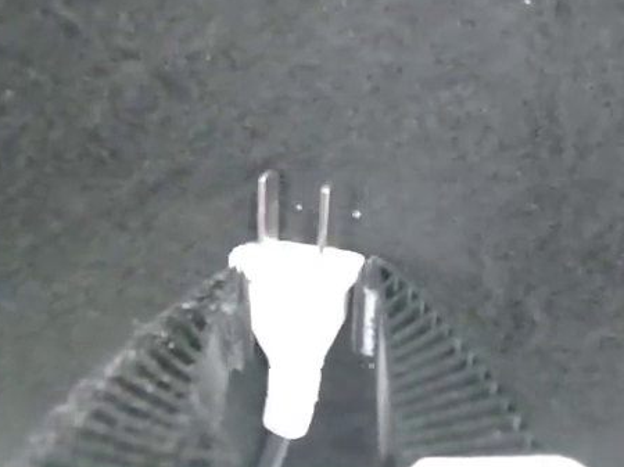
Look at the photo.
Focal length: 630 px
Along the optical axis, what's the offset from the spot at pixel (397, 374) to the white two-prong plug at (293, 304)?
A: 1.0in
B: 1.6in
A

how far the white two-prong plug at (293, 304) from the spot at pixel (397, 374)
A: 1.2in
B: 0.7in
A

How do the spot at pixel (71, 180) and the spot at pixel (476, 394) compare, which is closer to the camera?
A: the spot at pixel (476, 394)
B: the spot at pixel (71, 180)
A

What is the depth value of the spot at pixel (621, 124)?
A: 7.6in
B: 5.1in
B

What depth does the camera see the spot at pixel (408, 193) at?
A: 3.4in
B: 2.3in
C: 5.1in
C

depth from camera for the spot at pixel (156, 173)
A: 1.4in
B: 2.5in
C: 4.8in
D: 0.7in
C

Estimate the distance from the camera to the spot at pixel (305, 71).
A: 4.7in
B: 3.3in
A

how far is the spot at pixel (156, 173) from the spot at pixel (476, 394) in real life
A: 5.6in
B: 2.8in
B

